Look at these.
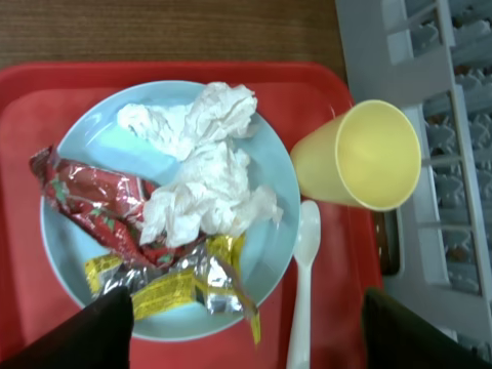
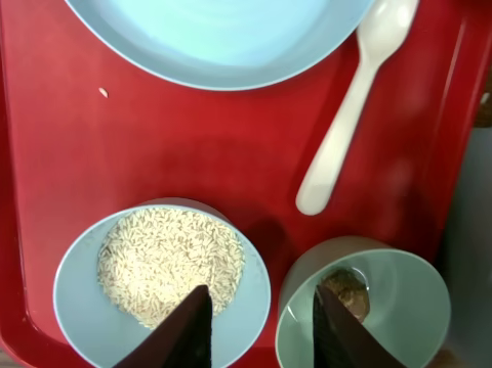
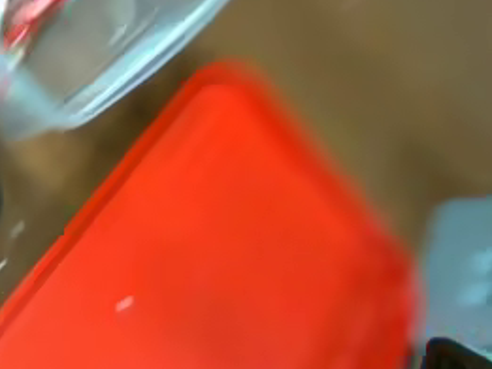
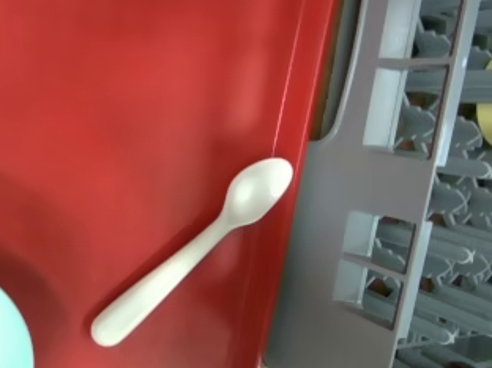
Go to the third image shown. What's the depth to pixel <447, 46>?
Around 64 cm

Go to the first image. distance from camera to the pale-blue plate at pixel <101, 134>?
Around 23 cm

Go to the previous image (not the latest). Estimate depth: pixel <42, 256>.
Around 38 cm

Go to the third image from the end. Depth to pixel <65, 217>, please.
Around 22 cm

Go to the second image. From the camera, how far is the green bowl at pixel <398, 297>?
Around 25 cm

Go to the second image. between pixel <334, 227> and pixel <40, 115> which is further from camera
Pixel <334, 227>

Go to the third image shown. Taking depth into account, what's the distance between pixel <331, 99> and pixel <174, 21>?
Around 22 cm

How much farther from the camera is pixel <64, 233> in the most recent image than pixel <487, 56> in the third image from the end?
7 cm

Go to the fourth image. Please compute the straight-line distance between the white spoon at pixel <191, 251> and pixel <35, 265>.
Around 9 cm

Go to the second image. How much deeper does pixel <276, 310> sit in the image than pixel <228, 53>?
Around 6 cm

